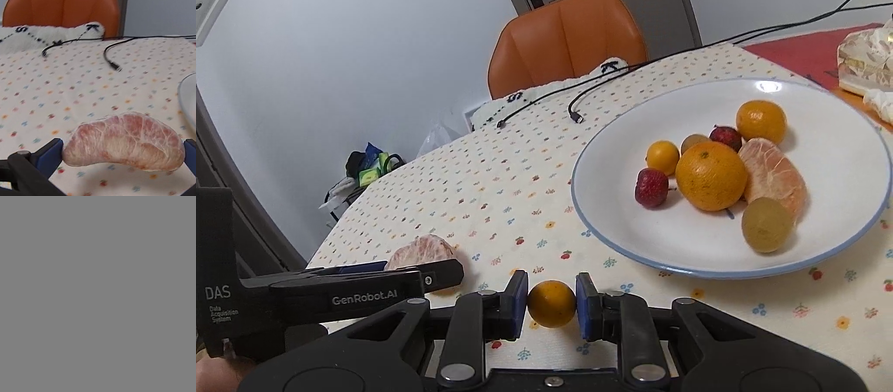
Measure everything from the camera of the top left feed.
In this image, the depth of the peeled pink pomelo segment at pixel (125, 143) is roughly 14 cm.
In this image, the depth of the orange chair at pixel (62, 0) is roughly 82 cm.
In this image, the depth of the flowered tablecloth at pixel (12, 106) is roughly 29 cm.
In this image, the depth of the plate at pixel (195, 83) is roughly 30 cm.
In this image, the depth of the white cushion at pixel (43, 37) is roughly 75 cm.
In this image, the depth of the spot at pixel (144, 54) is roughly 46 cm.
